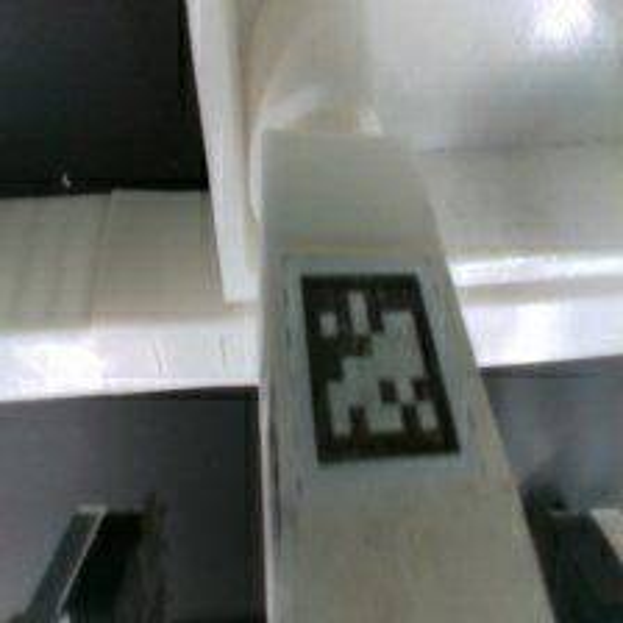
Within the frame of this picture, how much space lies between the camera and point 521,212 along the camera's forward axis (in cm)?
13.4

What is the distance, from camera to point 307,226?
3.30 inches

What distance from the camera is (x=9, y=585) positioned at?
0.297 meters

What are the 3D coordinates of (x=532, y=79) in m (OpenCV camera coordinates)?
(0.065, -0.038, 0.131)

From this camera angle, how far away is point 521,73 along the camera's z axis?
0.130 m

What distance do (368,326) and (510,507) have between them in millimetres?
27

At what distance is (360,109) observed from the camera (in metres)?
0.099

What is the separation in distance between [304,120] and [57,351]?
8.1 cm

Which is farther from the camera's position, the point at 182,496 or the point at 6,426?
the point at 182,496

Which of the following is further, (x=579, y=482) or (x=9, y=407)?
(x=579, y=482)

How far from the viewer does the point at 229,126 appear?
0.320 ft

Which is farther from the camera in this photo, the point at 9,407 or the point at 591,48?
the point at 9,407

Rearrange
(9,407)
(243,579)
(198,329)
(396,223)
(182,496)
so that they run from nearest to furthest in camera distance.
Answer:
(396,223), (198,329), (9,407), (182,496), (243,579)

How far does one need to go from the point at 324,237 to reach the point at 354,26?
42 mm

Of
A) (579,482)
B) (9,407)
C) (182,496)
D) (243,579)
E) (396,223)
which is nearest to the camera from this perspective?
(396,223)

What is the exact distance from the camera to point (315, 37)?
0.102 meters

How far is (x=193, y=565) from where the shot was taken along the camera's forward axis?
302 mm

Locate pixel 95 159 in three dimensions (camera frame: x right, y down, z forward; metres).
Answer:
(-0.067, -0.025, 0.134)

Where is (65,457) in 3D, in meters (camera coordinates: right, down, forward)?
(-0.125, 0.042, 0.219)

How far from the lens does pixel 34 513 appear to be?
246 millimetres

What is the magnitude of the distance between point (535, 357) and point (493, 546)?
0.099 m

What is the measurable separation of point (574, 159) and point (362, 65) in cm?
8.2

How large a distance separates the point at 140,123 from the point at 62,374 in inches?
1.86
